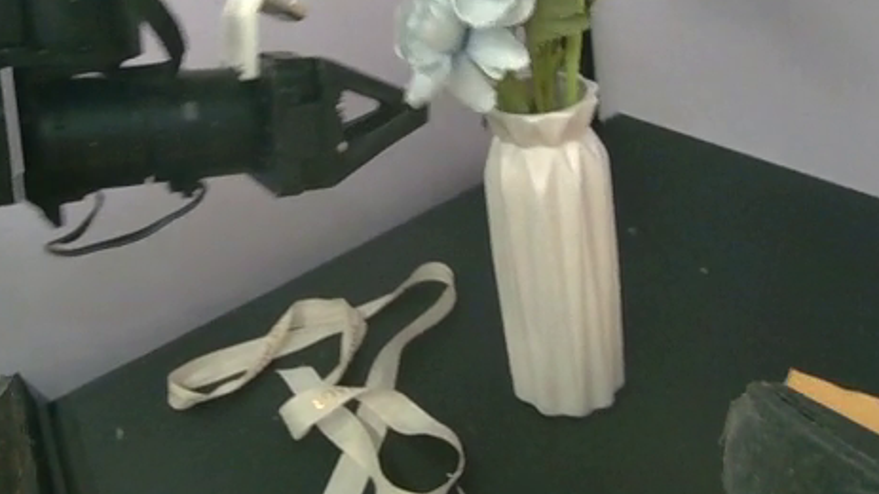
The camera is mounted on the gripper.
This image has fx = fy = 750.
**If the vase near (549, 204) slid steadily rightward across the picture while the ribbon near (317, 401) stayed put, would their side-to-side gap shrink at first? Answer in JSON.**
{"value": "no"}

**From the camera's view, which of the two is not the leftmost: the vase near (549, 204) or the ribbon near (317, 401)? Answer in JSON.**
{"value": "the vase"}

